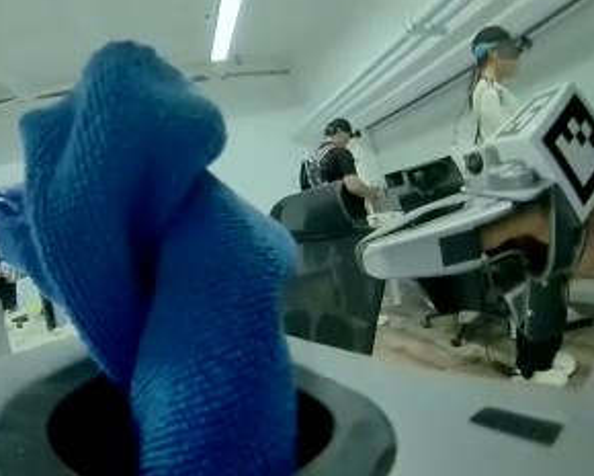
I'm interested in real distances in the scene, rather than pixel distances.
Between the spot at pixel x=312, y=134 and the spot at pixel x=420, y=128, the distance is one hundred sixty-two centimetres.
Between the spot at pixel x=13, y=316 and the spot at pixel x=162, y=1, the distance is two hundred ninety-three centimetres.
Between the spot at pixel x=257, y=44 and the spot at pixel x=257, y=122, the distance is one hundred nine centimetres.
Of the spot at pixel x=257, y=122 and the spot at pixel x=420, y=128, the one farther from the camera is the spot at pixel x=257, y=122.
